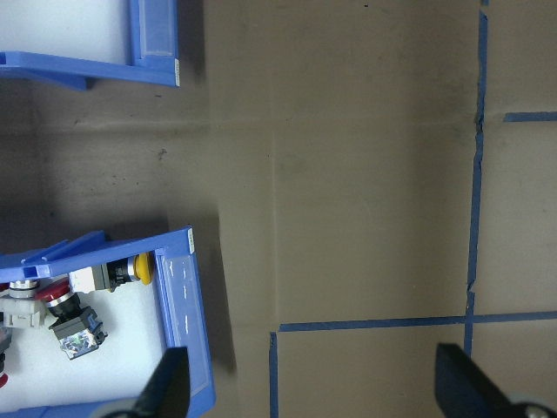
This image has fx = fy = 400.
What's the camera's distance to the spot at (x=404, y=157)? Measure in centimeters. 45.1 centimeters
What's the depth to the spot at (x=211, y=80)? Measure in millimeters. 429 millimeters
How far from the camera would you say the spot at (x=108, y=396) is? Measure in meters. 0.465 meters
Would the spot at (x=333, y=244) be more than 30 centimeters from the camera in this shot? Yes
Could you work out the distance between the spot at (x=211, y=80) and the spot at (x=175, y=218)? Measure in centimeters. 15.5 centimeters
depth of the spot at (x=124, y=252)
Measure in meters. 0.360 meters
